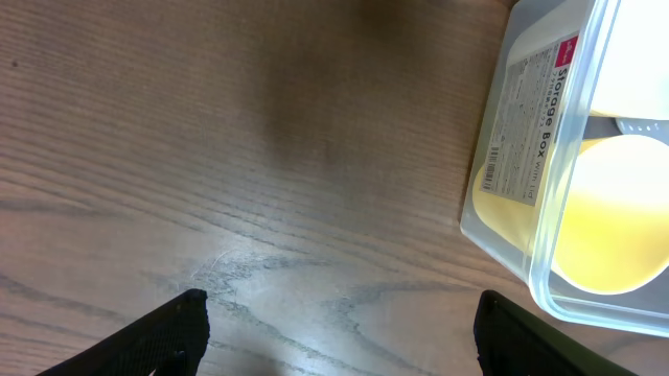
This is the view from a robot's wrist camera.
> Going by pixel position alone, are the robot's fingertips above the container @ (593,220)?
No.
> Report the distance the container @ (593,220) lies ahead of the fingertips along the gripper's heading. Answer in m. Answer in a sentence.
Along where the gripper points, the separation between its tips and the container @ (593,220) is 0.074 m.
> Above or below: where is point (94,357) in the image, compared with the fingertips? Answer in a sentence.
Point (94,357) appears below the fingertips in the image.
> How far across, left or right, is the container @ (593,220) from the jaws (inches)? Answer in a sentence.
To be in line with the container @ (593,220), the fingertips should slide 4.9 in to the right.
